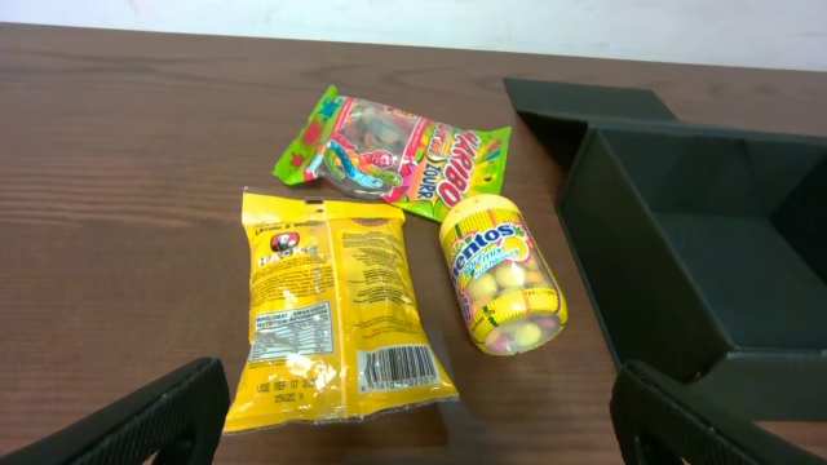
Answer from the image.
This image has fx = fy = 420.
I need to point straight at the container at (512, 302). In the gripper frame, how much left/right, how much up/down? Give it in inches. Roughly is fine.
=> right: 2, down: 2
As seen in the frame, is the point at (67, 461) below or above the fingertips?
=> below
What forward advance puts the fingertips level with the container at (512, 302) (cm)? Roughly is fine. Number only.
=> 11
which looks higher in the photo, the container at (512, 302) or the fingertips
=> the container at (512, 302)
